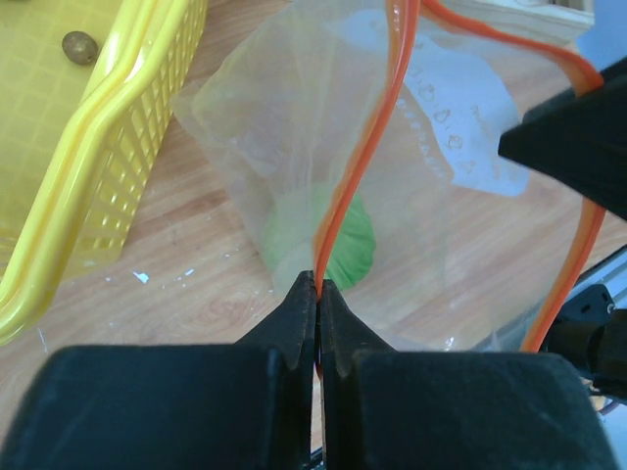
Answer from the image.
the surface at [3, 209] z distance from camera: 32cm.
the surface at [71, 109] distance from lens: 34cm.
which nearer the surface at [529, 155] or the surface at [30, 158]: The surface at [529, 155].
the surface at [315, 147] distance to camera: 40cm.
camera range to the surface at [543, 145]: 16cm.
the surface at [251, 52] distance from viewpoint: 39cm.
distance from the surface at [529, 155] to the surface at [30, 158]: 38cm.
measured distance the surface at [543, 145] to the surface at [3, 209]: 40cm.
